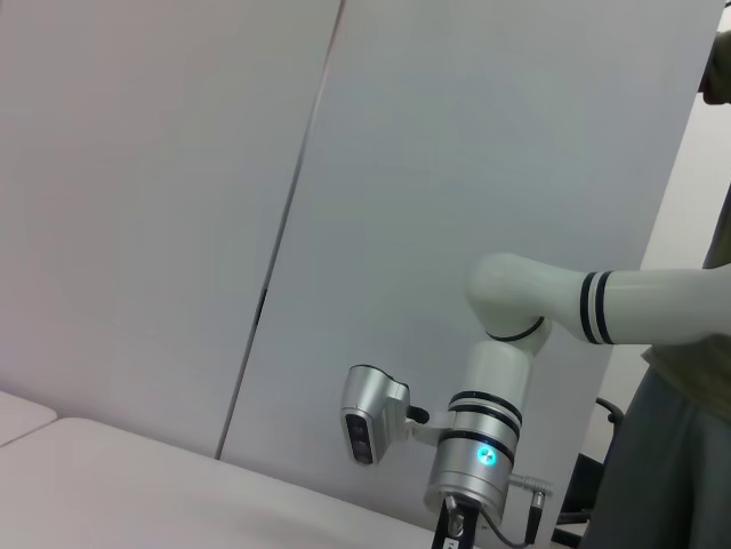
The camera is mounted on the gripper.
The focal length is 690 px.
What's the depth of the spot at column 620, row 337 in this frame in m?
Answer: 0.54 m
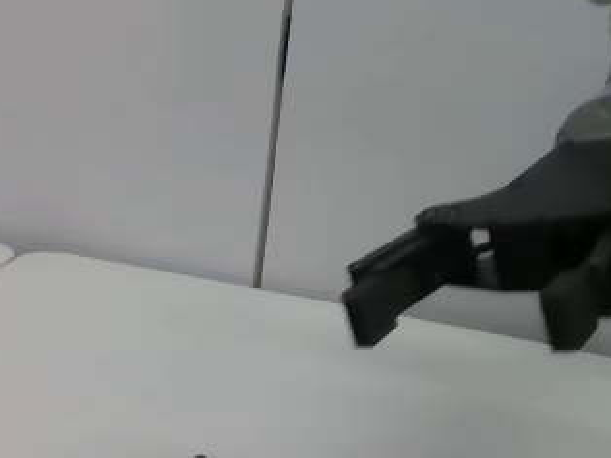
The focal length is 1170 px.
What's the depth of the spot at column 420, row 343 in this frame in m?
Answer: 0.80 m
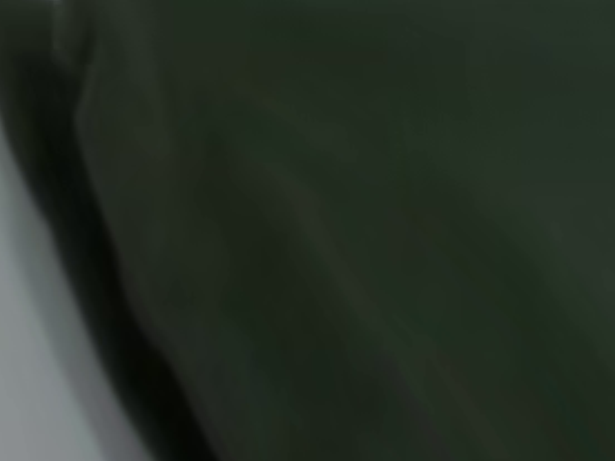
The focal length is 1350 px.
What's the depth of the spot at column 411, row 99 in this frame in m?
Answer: 0.33 m
